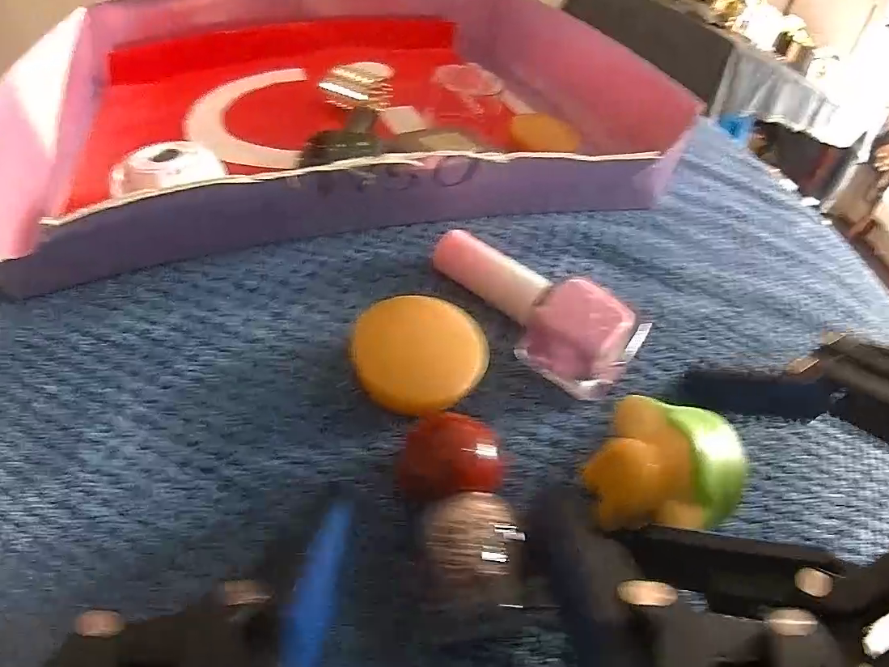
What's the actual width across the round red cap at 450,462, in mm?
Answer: 25 mm.
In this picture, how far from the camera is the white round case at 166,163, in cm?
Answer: 15.3 cm.
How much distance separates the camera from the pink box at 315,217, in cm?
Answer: 17.2 cm.
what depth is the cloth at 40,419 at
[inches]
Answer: 4.6 in.
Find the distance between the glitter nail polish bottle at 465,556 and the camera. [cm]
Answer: 9.9 cm.
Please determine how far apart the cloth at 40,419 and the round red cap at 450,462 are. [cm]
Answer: 12.6 cm.
